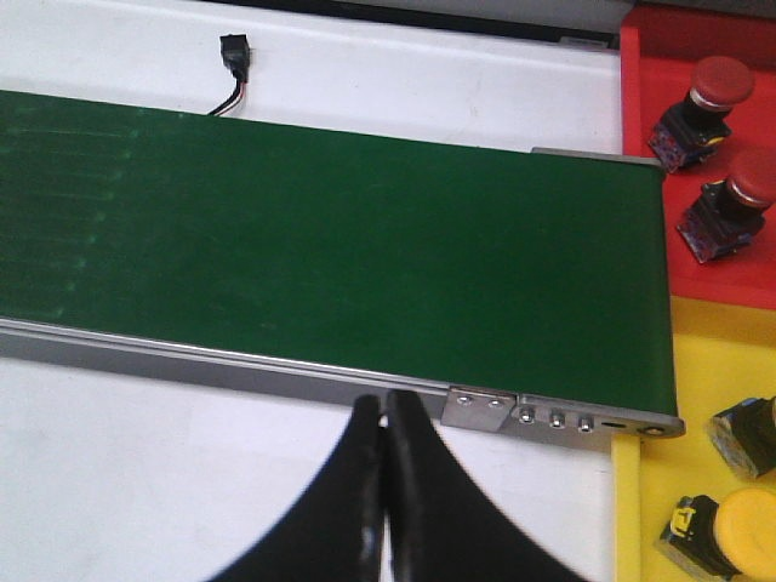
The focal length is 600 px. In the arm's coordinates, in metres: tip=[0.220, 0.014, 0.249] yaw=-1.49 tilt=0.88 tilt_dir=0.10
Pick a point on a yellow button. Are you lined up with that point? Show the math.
Yellow button: pixel (745, 521)
Where the gripper would land if lowered vertically: (405, 540)
Error right in the image ≈ 0.145 m
Error up in the image ≈ 0.005 m
Image right, in the arm's axes = (cos(yaw), sin(yaw)) = (cos(-1.49), sin(-1.49)) = (0.081, -0.997)
Image up, in the arm's axes = (-sin(yaw), cos(yaw)) = (0.997, 0.081)
Move = error right × image right + error up × image up = 0.145 × (0.081, -0.997) + 0.005 × (0.997, 0.081) = (0.017, -0.144) m
New position = tip + move = (0.220, 0.014) + (0.017, -0.144) = (0.237, -0.130) m
Length of the move = √(0.017² + (-0.144)²) = 0.145 m
Lined up (within 0.02 m)? 0.145 ≥ 0.02, so no
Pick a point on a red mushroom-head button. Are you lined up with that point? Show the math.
Red mushroom-head button: pixel (723, 79)
Where the gripper would land if lowered vertically: (405, 540)
Error right in the image ≈ 0.201 m
Error up in the image ≈ 0.257 m
Image right, in the arm's axes = (cos(yaw), sin(yaw)) = (cos(-1.49), sin(-1.49)) = (0.081, -0.997)
Image up, in the arm's axes = (-sin(yaw), cos(yaw)) = (0.997, 0.081)
Move = error right × image right + error up × image up = 0.201 × (0.081, -0.997) + 0.257 × (0.997, 0.081) = (0.273, -0.180) m
New position = tip + move = (0.220, 0.014) + (0.273, -0.180) = (0.493, -0.166) m
Length of the move = √(0.273² + (-0.180)²) = 0.327 m
Lined up (within 0.02 m)? 0.327 ≥ 0.02, so no
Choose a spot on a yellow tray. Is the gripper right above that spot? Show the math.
Yellow tray: pixel (723, 342)
Where the gripper would land if lowered vertically: (405, 540)
Error right in the image ≈ 0.198 m
Error up in the image ≈ 0.117 m
Image right, in the arm's axes = (cos(yaw), sin(yaw)) = (cos(-1.49), sin(-1.49)) = (0.081, -0.997)
Image up, in the arm's axes = (-sin(yaw), cos(yaw)) = (0.997, 0.081)
Move = error right × image right + error up × image up = 0.198 × (0.081, -0.997) + 0.117 × (0.997, 0.081) = (0.133, -0.188) m
New position = tip + move = (0.220, 0.014) + (0.133, -0.188) = (0.353, -0.174) m
Length of the move = √(0.133² + (-0.188)²) = 0.230 m
Lined up (within 0.02 m)? 0.230 ≥ 0.02, so no
